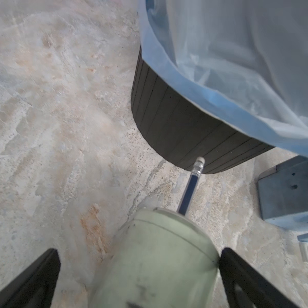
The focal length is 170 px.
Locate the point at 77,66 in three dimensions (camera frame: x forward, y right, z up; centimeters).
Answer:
(23.3, -10.8, 11.4)

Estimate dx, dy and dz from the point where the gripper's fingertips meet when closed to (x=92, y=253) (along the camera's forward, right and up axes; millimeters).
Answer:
(50, -46, -29)

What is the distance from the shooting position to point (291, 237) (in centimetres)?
22.9

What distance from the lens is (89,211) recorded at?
158 mm

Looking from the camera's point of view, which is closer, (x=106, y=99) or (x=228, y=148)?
(x=228, y=148)

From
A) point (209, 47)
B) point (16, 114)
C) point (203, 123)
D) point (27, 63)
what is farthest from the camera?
point (27, 63)

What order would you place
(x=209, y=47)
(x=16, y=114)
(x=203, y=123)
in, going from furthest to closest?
(x=16, y=114) → (x=203, y=123) → (x=209, y=47)

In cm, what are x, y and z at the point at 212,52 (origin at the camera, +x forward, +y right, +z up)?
(9.8, 3.1, 5.2)

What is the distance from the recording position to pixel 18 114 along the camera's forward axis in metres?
0.174

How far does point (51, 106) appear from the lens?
192mm

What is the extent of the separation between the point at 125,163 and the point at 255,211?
0.565ft

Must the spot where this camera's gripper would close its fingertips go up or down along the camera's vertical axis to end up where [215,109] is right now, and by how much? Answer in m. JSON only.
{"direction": "up", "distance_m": 0.078}

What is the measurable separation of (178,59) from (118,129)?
12.3 centimetres

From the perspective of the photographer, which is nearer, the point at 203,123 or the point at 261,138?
the point at 261,138

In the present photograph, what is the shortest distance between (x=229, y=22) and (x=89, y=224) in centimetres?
16.6

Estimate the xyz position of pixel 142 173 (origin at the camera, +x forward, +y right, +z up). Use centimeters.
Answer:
(19.5, -1.4, -2.1)

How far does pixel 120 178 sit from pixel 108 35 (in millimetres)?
237

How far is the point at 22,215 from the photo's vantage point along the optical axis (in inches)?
5.43

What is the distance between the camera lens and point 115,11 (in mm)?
324

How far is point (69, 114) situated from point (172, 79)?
0.443ft

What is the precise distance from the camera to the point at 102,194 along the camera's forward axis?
169 millimetres

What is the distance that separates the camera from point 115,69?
0.256 m

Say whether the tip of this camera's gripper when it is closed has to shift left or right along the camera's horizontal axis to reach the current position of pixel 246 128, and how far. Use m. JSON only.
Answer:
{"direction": "right", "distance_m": 0.063}

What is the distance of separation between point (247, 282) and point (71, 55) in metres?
0.291

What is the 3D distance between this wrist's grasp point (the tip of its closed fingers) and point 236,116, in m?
0.092

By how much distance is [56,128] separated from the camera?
18.3 cm

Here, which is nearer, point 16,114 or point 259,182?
point 16,114
